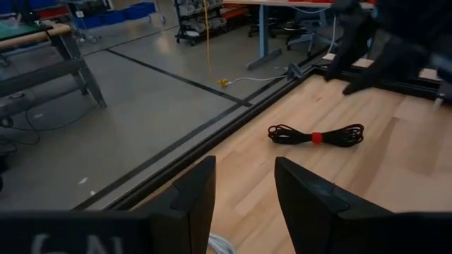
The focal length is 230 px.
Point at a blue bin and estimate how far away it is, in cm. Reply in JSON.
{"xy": [114, 17], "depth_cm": 471.8}
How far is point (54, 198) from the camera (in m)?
1.491
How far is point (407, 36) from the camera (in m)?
0.245
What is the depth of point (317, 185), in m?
0.075
